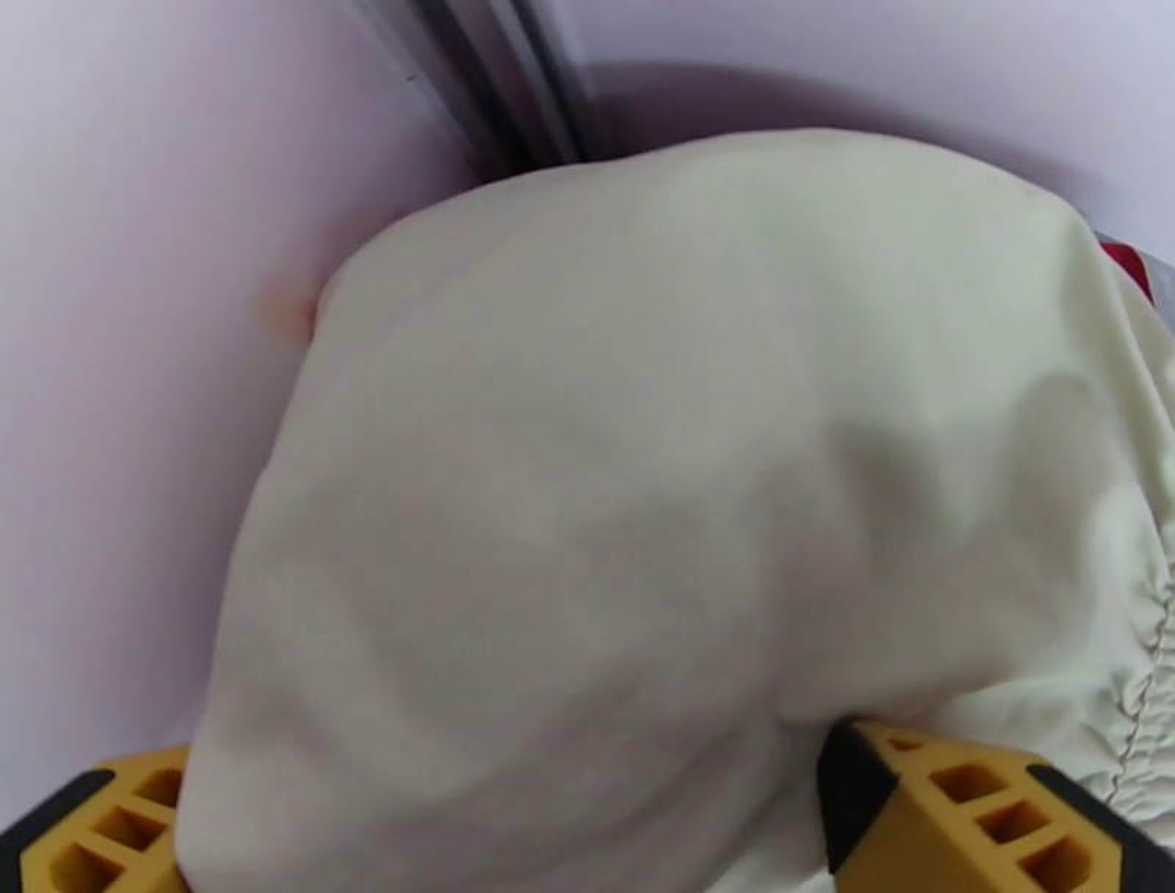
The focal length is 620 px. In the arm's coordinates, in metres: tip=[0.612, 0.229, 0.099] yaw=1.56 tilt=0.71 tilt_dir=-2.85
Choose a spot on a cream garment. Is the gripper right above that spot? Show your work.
Cream garment: at (661, 470)
Going straight down, the gripper lands at: (585, 763)
Offset right in the image ≈ 0.014 m
Offset up in the image ≈ 0.044 m
Image right, in the arm's axes = (cos(yaw), sin(yaw)) = (cos(1.56), sin(1.56)) = (0.011, 1.000)
Image up, in the arm's axes = (-sin(yaw), cos(yaw)) = (-1.000, 0.011)
Move = offset right · image right + offset up · image up = 0.014 · (0.011, 1.000) + 0.044 · (-1.000, 0.011) = (-0.044, 0.014) m
New position = tip + move = (0.612, 0.229) + (-0.044, 0.014) = (0.568, 0.243) m
Length of the move = √((-0.044)² + 0.014²) = 0.046 m
Lined up (within 0.02 m)? 0.046 ≥ 0.02, so no
